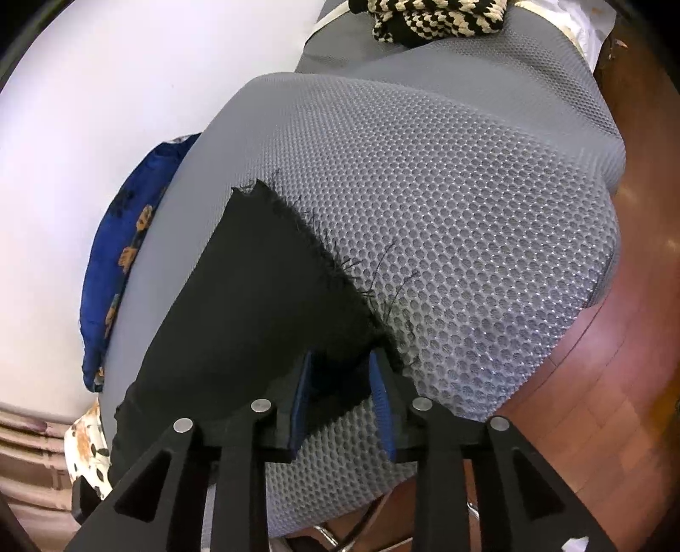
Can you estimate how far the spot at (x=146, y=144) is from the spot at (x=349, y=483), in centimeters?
65.7 centimeters
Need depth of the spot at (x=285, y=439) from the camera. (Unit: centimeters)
6.4 centimeters
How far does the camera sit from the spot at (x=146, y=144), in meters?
0.390 meters
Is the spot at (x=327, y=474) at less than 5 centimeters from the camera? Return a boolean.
False
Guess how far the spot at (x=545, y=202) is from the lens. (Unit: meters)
0.090 meters
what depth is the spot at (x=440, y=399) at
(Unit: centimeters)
9.7 centimeters
